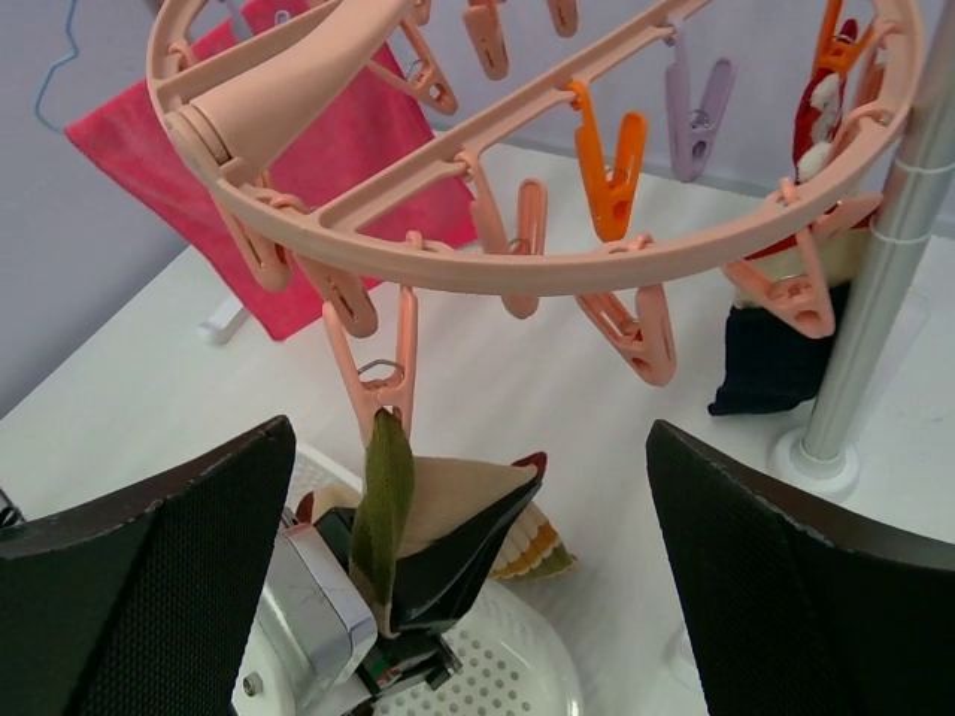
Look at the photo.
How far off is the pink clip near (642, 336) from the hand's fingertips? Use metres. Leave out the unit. 0.10
